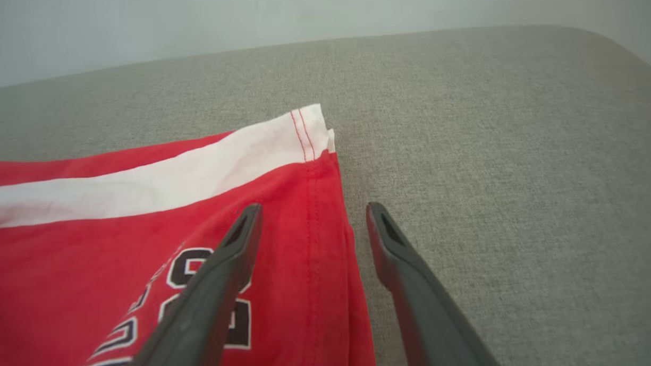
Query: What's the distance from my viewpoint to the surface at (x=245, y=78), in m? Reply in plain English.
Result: Relative to the camera, the surface at (x=245, y=78) sits at a depth of 0.229 meters.
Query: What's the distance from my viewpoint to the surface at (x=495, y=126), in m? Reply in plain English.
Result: Relative to the camera, the surface at (x=495, y=126) sits at a depth of 0.172 meters.
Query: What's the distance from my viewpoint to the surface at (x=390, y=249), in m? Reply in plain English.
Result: Relative to the camera, the surface at (x=390, y=249) sits at a depth of 0.085 meters.
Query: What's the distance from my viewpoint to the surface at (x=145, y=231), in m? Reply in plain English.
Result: Relative to the camera, the surface at (x=145, y=231) sits at a depth of 0.133 meters.
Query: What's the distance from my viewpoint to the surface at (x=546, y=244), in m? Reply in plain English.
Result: Relative to the camera, the surface at (x=546, y=244) sits at a depth of 0.125 meters.
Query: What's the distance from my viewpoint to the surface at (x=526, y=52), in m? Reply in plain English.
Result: Relative to the camera, the surface at (x=526, y=52) sits at a depth of 0.237 meters.
